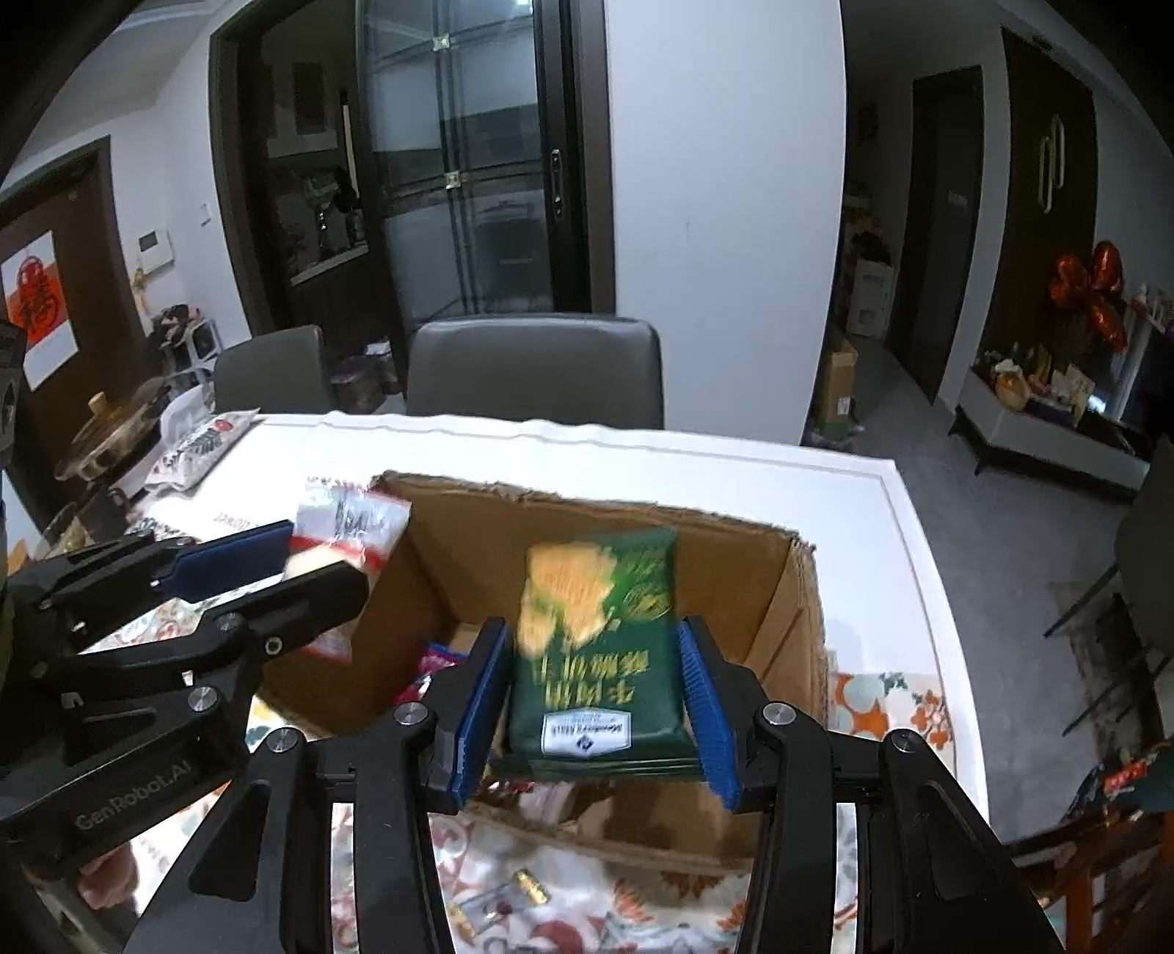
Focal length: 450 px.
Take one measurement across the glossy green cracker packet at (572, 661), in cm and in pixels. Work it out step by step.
True size ~ 4.0 cm
Edge pixels: (515, 667), (678, 652)
Size in the image = sqrt((678 - 515)**2 + (667 - 652)**2) = 164 px
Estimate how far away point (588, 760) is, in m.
0.090
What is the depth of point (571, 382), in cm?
57.2
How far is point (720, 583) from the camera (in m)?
0.228
